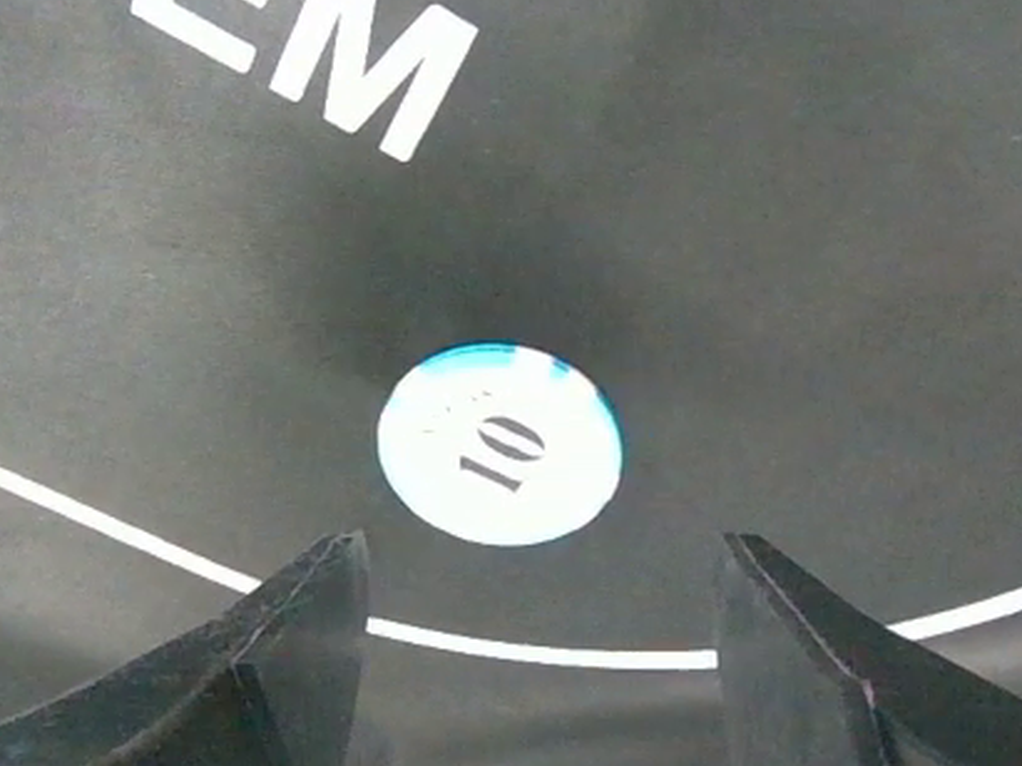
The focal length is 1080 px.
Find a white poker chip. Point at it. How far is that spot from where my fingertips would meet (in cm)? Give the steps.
Where the fingertips would meet: pixel (537, 547), depth ≈ 14.9 cm
White poker chip: pixel (501, 436), depth ≈ 18.0 cm
Forward = object depth - fingertip depth = 18.0 - 14.9 = 3.1 cm
Right of the fingertips ≈ -0.7 cm
Down from the fingertips ≈ -1.4 cm
Straight-line distance = sqrt(forward^2 + right^2 + down^2) = sqrt(3.1^2 + (-0.7)^2 + (-1.4)^2) = 3.5 cm
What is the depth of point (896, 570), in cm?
19.2
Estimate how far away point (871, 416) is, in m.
0.173
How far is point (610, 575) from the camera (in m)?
0.198
